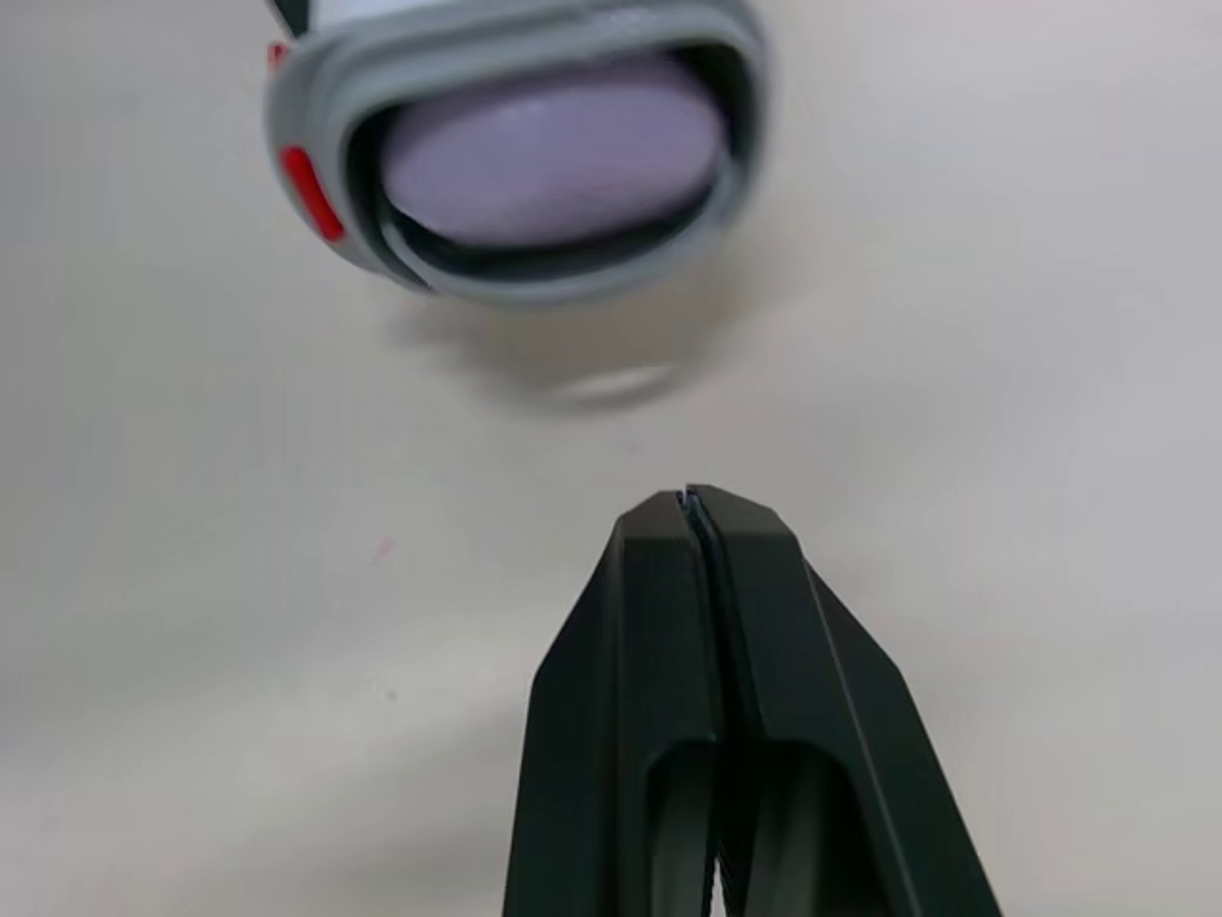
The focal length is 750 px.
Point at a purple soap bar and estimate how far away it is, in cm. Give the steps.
Position in the image: (558, 157)
Opposite edges: (538, 74), (570, 242)
Apparent size = √((570 − 538)² + (242 − 74)²) = 171 px
True size ≈ 2.4 cm
Distance from the camera = focal length × true size ÷ apparent size = 750 × 2.4 ÷ 171 = 10.5 cm
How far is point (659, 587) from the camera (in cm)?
6.9
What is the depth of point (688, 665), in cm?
6.1
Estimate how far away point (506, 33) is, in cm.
9.8
